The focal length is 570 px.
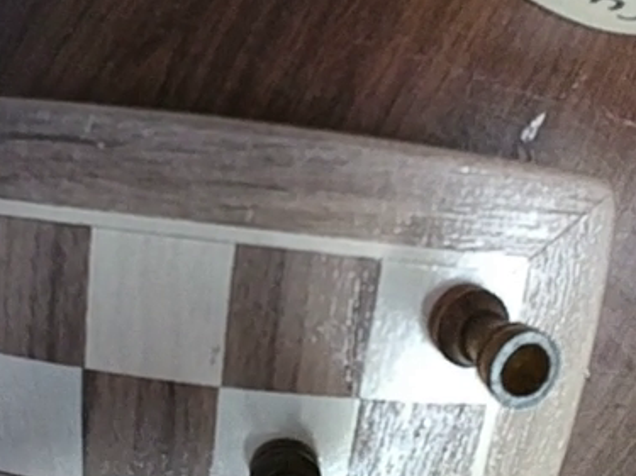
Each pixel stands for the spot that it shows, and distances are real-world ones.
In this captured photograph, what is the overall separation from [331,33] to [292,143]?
0.039m

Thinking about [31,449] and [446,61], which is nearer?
[31,449]

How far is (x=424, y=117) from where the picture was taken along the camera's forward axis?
5.38 inches

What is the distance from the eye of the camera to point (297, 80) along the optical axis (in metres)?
0.133

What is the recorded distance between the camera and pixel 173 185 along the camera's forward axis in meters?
0.109

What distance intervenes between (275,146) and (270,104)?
0.028 meters

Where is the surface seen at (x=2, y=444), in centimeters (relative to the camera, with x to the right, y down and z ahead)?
(-7.2, 4.9, 11.2)

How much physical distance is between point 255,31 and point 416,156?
5.1 centimetres

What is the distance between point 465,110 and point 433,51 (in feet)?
0.055

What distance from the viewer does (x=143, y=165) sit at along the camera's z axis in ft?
0.353

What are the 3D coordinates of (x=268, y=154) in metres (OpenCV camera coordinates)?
(-0.010, -0.016, 0.110)

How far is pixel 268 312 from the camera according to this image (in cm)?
11.4

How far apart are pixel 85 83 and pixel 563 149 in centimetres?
12.4

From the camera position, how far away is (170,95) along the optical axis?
13.1 centimetres

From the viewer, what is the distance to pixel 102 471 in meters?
0.115

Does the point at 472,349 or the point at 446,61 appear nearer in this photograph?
the point at 472,349

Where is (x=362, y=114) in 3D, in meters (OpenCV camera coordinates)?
(0.011, -0.030, 0.135)

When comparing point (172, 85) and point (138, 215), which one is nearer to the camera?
point (138, 215)

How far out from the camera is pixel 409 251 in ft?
0.378

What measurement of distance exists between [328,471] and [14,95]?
11.8 centimetres

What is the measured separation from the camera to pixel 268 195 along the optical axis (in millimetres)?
111
